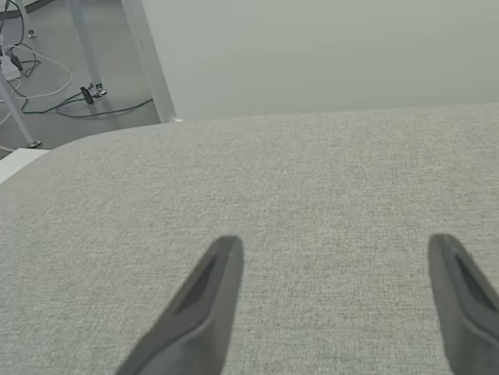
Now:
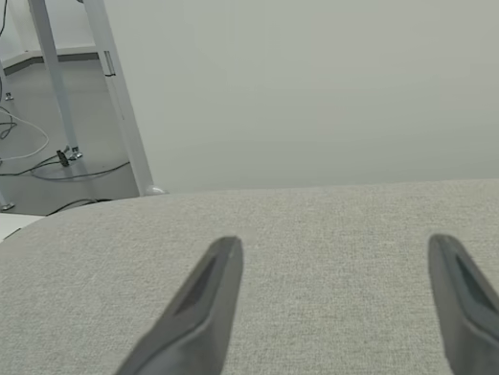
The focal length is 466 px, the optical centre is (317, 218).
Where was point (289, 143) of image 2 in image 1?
[319, 68]
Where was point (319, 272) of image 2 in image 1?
[356, 199]
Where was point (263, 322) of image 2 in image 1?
[294, 253]
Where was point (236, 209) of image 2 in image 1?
[261, 133]
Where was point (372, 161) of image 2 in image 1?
[409, 88]
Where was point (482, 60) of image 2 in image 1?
out of view
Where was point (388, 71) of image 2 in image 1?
out of view
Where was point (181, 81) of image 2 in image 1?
out of view
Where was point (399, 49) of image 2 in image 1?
out of view
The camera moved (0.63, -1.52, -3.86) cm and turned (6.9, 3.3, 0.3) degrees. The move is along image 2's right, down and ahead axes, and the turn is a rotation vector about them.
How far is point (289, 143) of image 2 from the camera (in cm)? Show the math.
Match in image 1: (319, 68)
Lens distortion: small
Corrected for the turn = (319, 68) rotated by (-6.9, -3.3, -0.3) degrees = (292, 128)
Disparity in y = 128 - 143 = -15 px
Pixels from centre = 128 - 218 = -90 px
Depth = (focal length × move down - pixels from centre × move ahead) / disparity = (466 × (-1.52) - (-90) × (-3.86)) / (-15) = (-708.32 - 347.4) / (-15) = -1055.72 / (-15) = 70.4 cm
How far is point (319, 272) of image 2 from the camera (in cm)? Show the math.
Match in image 1: (356, 199)
Lens distortion: small
Corrected for the turn = (356, 199) rotated by (-6.9, -3.3, -0.3) degrees = (329, 255)
Disparity in y = 255 - 272 = -17 px
Pixels from centre = 255 - 218 = 37 px
Depth = (focal length × move down - pixels from centre × move ahead) / disparity = (466 × (-1.52) - 37 × (-3.86)) / (-17) = (-708.32 - (-142.82)) / (-17) = -565.5 / (-17) = 33.3 cm
